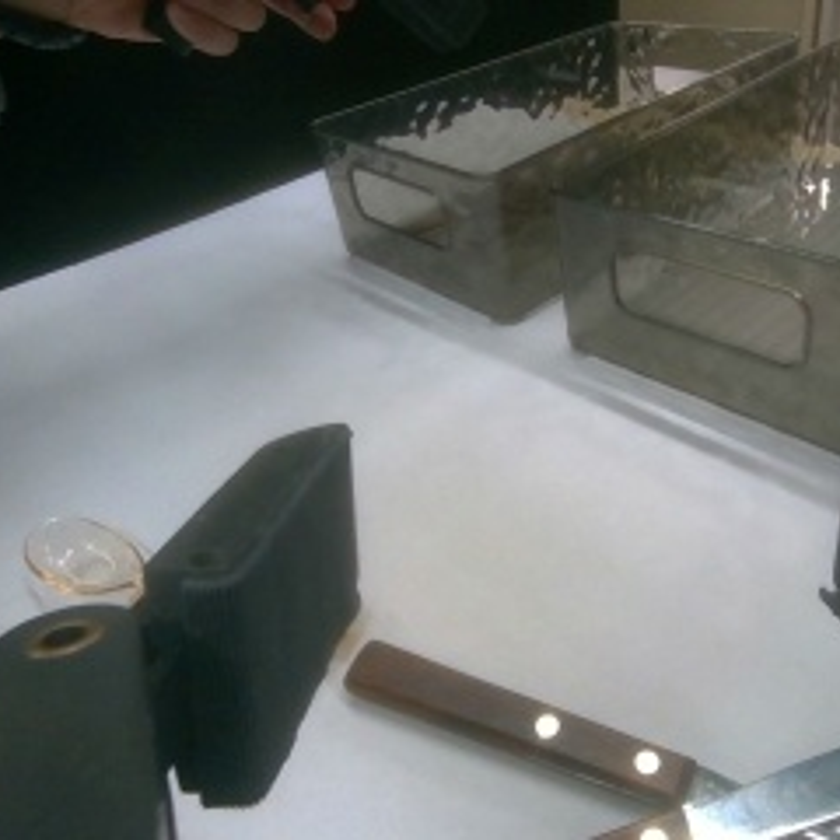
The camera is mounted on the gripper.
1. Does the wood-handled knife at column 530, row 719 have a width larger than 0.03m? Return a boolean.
false
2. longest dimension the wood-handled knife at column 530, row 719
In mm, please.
approx. 102mm
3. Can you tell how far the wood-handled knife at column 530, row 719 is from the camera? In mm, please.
approx. 199mm
